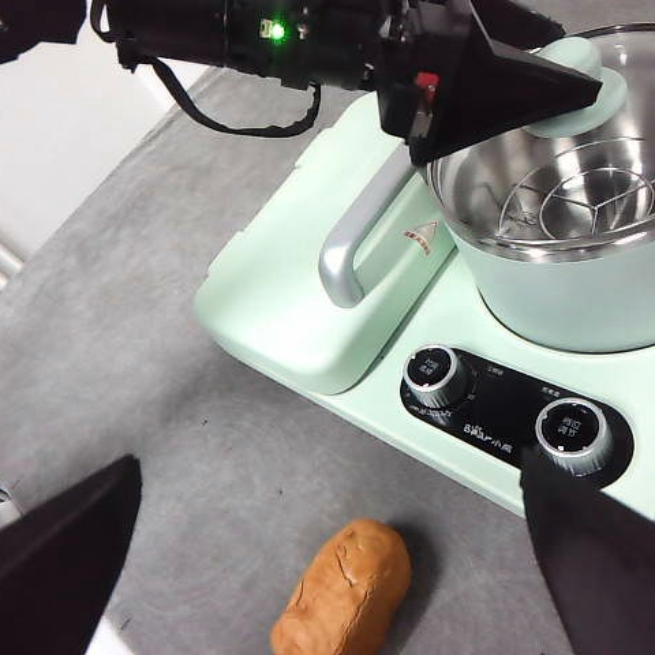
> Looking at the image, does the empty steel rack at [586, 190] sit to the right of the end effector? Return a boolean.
True
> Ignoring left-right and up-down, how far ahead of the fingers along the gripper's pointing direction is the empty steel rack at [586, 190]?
Close to 23.4 cm.
